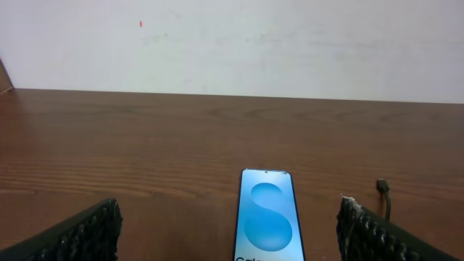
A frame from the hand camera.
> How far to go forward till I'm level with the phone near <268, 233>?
About 0.12 metres
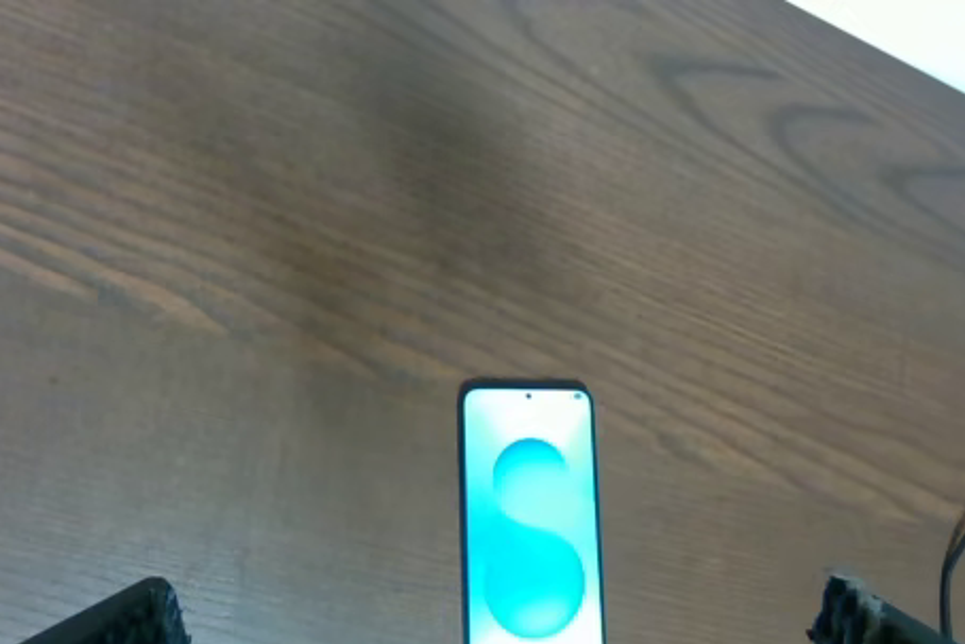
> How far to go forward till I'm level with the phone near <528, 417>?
About 0.25 metres
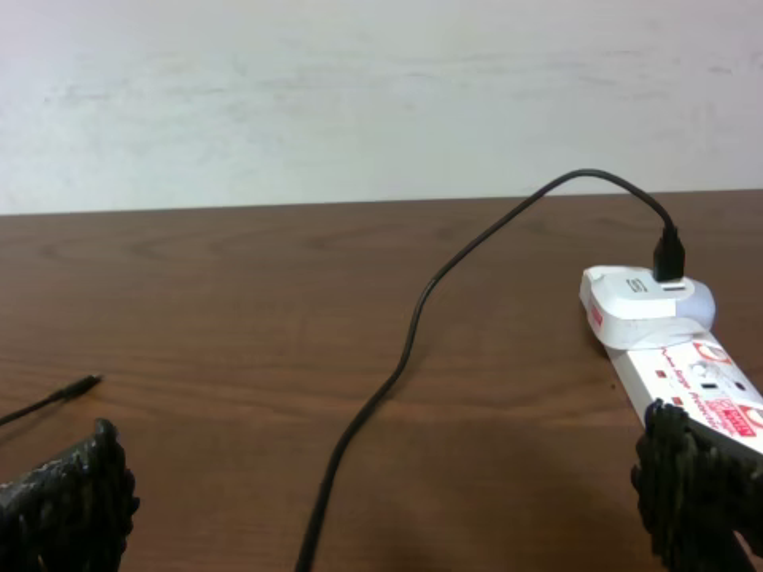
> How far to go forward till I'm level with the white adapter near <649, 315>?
About 0.20 metres
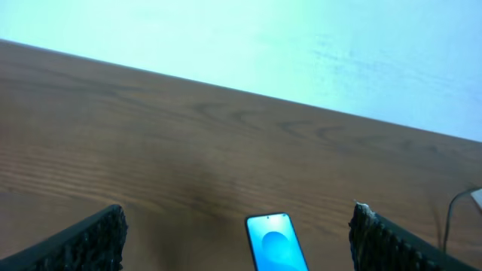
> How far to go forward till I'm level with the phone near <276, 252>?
About 0.17 metres
